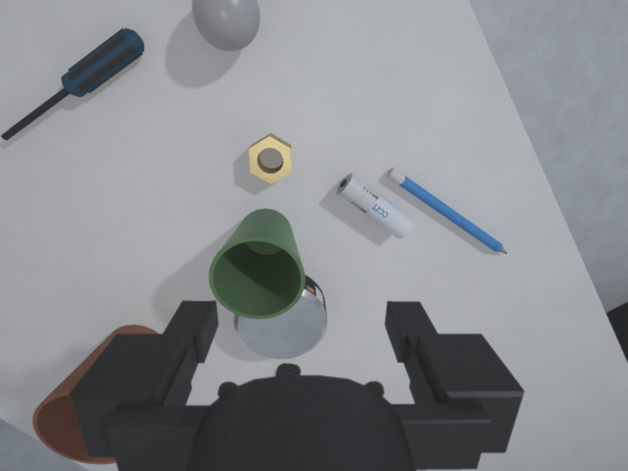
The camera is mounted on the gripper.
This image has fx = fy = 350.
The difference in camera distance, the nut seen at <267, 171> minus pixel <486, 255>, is -2.2 inches.
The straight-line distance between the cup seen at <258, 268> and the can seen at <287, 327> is 2.4 inches.
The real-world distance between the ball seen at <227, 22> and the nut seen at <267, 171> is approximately 4.1 inches.
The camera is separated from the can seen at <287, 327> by 12.5 inches.
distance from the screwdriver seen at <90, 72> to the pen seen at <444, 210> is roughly 11.4 inches
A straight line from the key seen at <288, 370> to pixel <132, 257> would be 7.7 inches long.
